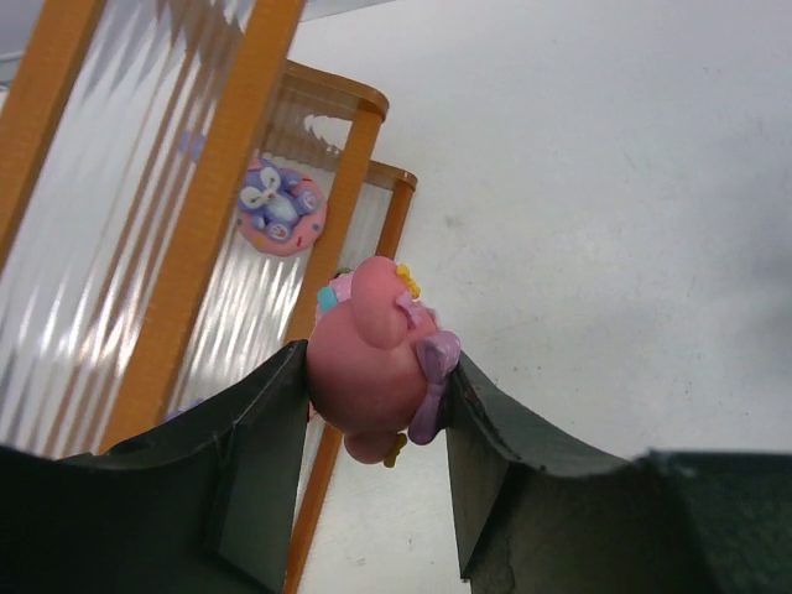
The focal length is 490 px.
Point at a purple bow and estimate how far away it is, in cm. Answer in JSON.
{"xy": [438, 352], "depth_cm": 12.6}
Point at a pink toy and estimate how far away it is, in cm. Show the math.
Pixel: (380, 355)
Edge pixels: (324, 289), (433, 437)
Size in pixels = sqrt((433 - 324)^2 + (437 - 289)^2) = 184 px
Physical size ≈ 5.2 cm
Depth = focal length * physical size / size in pixels = 490 * 5.2 / 184 = 13.8 cm
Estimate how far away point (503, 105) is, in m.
0.537
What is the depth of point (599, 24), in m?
0.556
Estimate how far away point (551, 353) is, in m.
0.515
